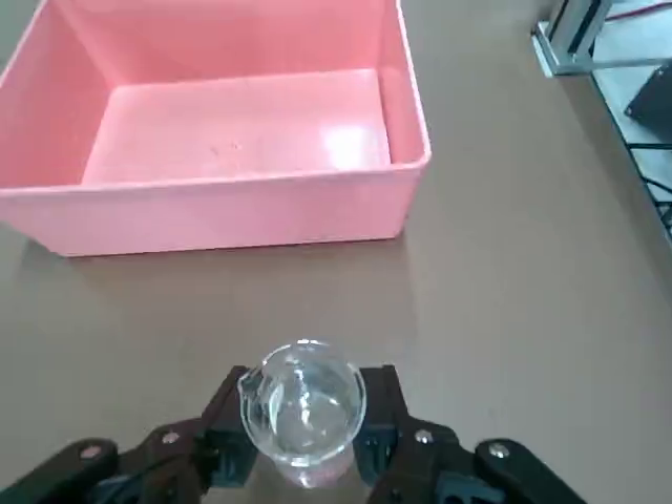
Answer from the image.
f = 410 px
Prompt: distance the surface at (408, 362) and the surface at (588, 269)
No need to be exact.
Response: 0.17 m

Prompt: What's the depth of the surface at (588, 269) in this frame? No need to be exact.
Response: 0.33 m

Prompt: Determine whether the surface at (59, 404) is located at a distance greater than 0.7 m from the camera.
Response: no

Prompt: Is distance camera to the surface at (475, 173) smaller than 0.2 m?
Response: no

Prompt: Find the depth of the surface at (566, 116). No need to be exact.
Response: 0.41 m

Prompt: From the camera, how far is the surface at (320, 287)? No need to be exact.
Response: 0.33 m

